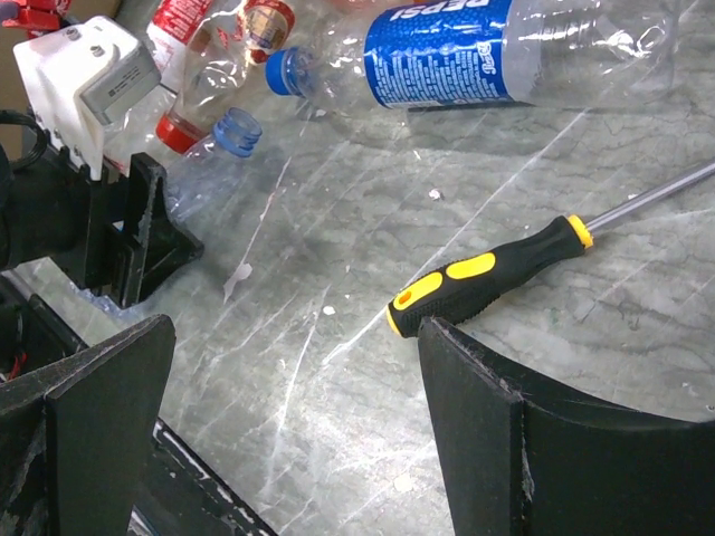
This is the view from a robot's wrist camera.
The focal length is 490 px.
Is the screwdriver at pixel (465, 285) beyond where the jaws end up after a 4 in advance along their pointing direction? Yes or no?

no

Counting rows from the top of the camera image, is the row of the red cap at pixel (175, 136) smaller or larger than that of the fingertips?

smaller

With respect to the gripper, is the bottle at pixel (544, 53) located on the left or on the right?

right

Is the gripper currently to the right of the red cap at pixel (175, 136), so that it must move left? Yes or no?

yes

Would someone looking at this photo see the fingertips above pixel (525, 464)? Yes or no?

yes

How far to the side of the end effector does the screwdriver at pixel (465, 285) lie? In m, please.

0.078 m right

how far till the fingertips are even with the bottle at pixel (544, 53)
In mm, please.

around 125 mm

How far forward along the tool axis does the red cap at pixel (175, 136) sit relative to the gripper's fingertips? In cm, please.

around 23.7 cm

